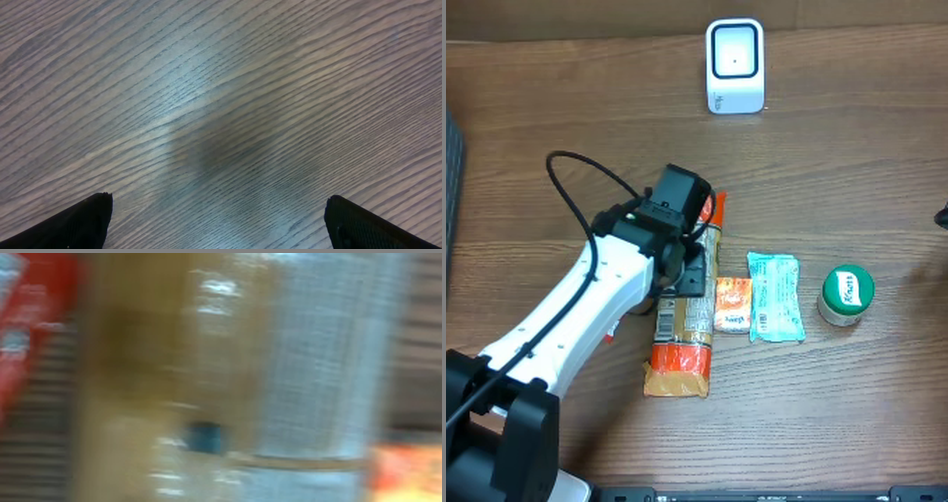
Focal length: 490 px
Input: Work out which of the spot at (439, 434) and the long pack at pixel (246, 410) is closer to the camera.
Output: The long pack at pixel (246, 410).
Input: By what amount is the spot at (417, 371) deeper than the spot at (359, 335) in metres?
Output: Roughly 0.039 m.
Input: whether the spot at (56, 419) is farther from the viewer than the spot at (317, 420)
Yes or no?
Output: Yes.
Input: Range to the spot at (292, 429) in metres?
Output: Roughly 0.122 m.
Input: Can you measure the spot at (292, 429) to the spot at (359, 335) in metres?
Output: Roughly 0.027 m.
Input: Now find how far the long pack at pixel (246, 410) is from the spot at (439, 434). (Unit: metres)
Output: Roughly 0.079 m.
Input: Quick one: depth of the spot at (389, 255) in metres?
Output: Roughly 0.123 m.
